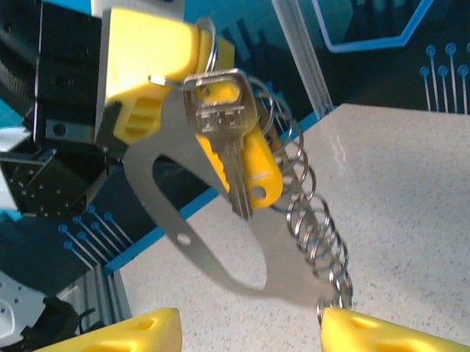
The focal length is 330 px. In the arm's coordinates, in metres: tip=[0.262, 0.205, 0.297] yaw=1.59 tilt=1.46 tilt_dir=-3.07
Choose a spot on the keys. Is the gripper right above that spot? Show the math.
Keys: pixel (224, 125)
Spot straight below the gripper: below the picture
Offset right in the picture ≈ 0.005 m
Offset up in the picture ≈ 0.065 m
Picture right, in the arm's axes = (cos(yaw), sin(yaw)) = (cos(1.59), sin(1.59)) = (-0.019, 1.000)
Picture up, in the arm's axes = (-sin(yaw), cos(yaw)) = (-1.000, -0.019)
Move = offset right × picture right + offset up × picture up = 0.005 × (-0.019, 1.000) + 0.065 × (-1.000, -0.019) = (-0.065, 0.004) m
Goal = tip + move = (0.262, 0.205) + (-0.065, 0.004) = (0.197, 0.209) m
Distance to move = √((-0.065)² + 0.004²) = 0.065 m
Lined up (within 0.02 m)? 0.065 ≥ 0.02, so no
